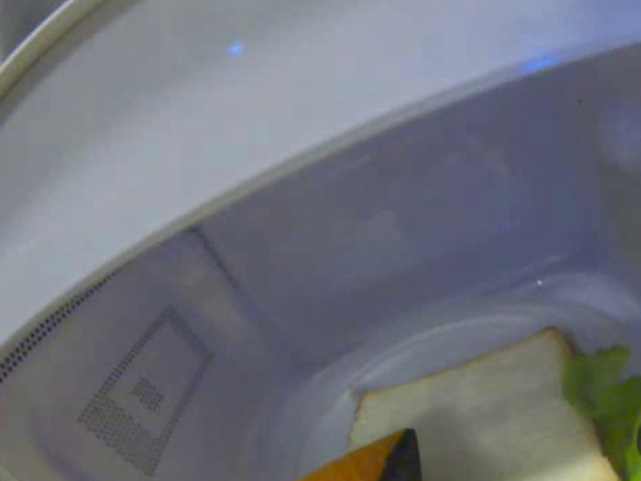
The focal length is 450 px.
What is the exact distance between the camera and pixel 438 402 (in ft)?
0.582

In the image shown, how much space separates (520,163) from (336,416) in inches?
8.42

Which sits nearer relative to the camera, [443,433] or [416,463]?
[416,463]

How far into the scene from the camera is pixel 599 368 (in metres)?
0.142

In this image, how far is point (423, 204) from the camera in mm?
276

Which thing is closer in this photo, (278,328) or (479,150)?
(479,150)

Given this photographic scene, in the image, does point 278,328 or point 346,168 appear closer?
point 346,168

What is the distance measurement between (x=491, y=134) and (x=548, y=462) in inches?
8.48

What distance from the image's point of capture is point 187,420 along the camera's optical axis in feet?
0.761

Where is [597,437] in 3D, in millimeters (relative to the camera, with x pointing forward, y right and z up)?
(112, 87, -79)

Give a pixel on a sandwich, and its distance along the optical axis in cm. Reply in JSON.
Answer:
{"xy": [498, 440], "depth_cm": 13.8}

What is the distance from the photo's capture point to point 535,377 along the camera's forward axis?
0.157 m

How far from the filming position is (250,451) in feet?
0.801

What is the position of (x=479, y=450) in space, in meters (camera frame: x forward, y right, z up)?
(0.139, 0.052, -0.090)

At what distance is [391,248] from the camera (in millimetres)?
288

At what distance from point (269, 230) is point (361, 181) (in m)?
0.071

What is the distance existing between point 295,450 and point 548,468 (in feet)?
0.540

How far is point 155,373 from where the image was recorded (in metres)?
0.240
